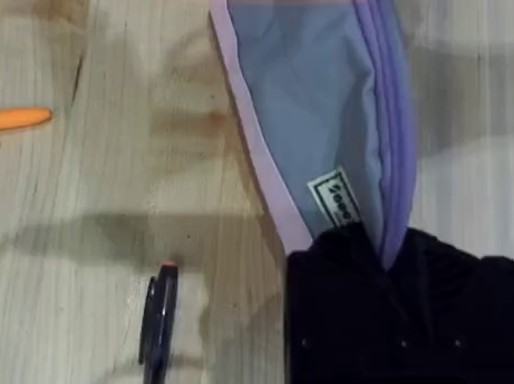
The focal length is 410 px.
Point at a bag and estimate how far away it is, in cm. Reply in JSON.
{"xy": [313, 111], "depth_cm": 19.3}
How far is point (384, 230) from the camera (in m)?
0.17
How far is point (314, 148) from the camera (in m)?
0.20
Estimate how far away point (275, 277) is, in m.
0.25
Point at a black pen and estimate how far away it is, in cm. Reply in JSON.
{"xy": [158, 327], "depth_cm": 22.4}
